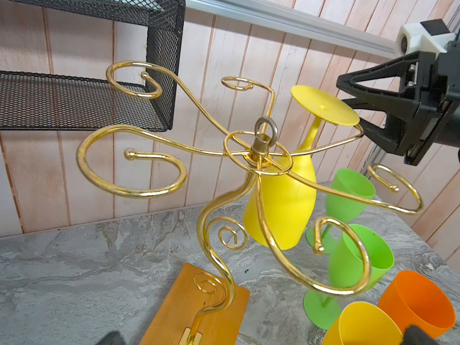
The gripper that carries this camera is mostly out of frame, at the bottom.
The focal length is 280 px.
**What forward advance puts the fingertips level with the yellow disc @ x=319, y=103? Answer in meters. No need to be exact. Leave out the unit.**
0.22

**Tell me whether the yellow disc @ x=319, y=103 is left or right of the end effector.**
right

